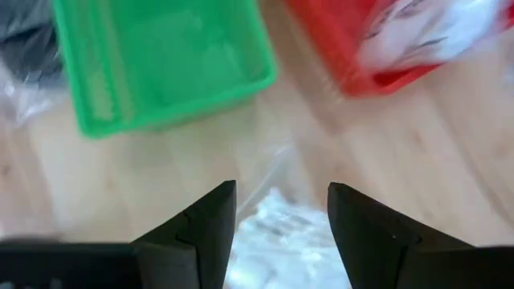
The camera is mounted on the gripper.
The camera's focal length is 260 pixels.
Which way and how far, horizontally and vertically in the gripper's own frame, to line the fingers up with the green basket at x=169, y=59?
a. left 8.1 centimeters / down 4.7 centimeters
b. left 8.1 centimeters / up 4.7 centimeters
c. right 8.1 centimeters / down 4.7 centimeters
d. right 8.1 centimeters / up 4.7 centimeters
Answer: b.
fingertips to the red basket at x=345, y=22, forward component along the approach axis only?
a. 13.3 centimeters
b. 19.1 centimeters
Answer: a.
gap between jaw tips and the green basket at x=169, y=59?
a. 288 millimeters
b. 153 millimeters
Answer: b.
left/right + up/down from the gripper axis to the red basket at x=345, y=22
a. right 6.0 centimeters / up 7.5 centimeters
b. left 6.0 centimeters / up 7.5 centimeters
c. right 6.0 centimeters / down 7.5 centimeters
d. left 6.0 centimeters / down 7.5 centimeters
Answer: a.
